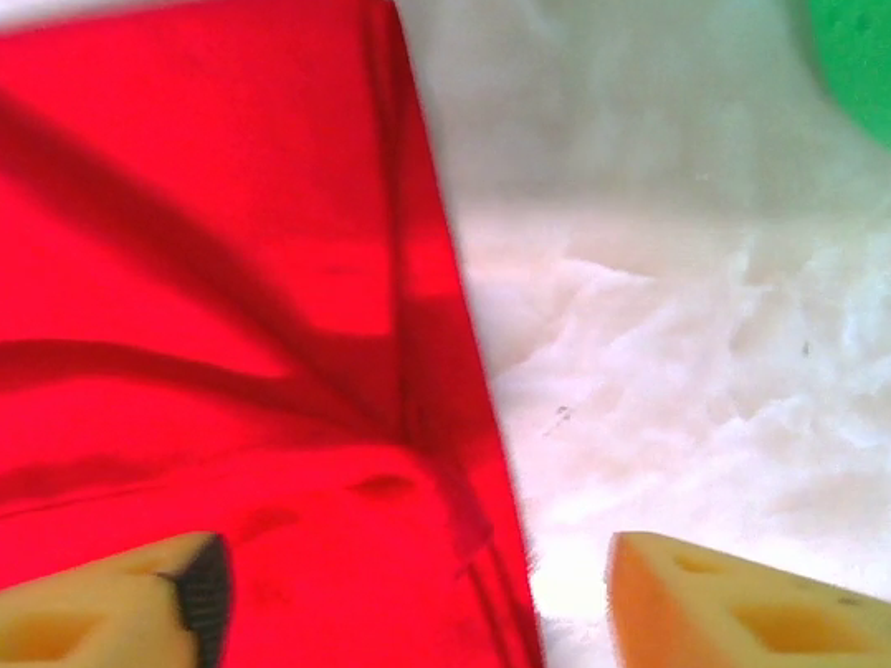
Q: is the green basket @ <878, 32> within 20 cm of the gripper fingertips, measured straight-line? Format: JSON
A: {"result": true}
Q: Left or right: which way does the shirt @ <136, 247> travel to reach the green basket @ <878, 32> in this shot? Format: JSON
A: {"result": "right"}
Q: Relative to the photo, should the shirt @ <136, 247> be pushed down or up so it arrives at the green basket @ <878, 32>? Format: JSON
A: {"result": "up"}
